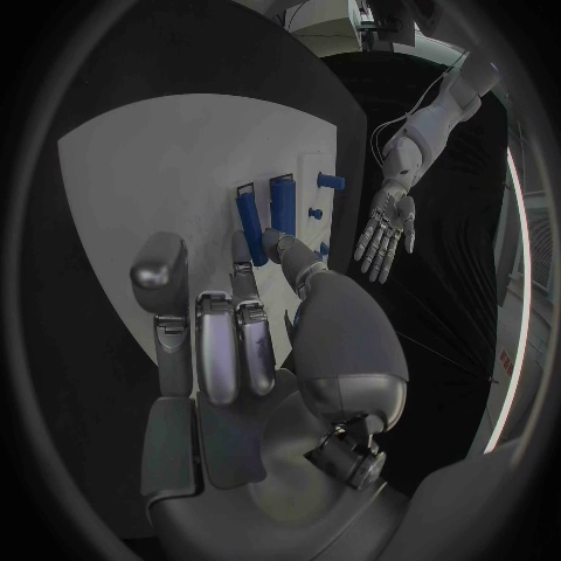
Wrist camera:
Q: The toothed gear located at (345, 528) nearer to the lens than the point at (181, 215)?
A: toothed gear not visible
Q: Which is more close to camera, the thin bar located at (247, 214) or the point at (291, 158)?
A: the thin bar located at (247, 214)
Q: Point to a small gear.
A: not in the image
